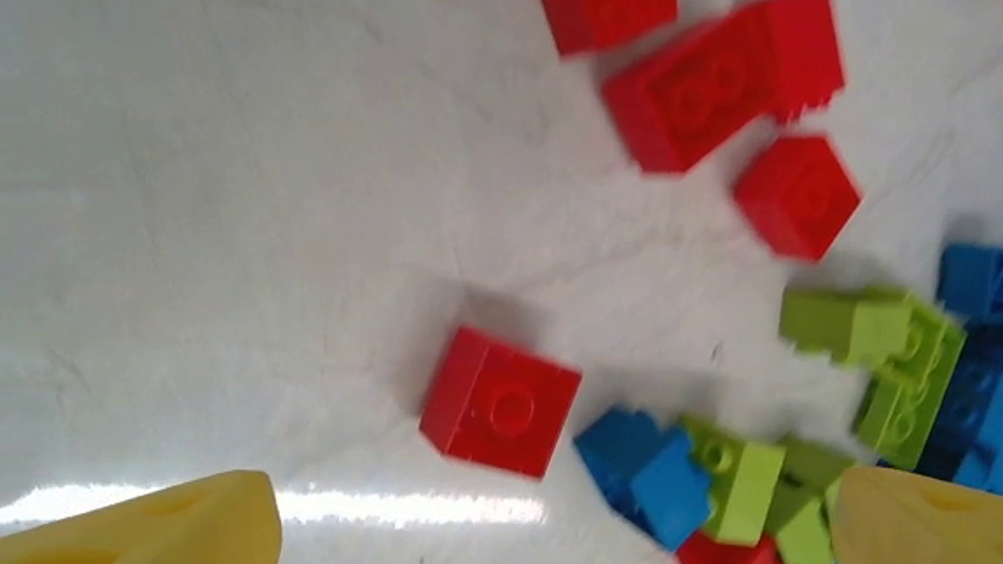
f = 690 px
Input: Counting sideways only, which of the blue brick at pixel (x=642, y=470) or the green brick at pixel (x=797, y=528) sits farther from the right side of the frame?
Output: the blue brick
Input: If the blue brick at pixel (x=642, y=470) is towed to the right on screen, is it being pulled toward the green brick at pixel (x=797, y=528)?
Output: yes
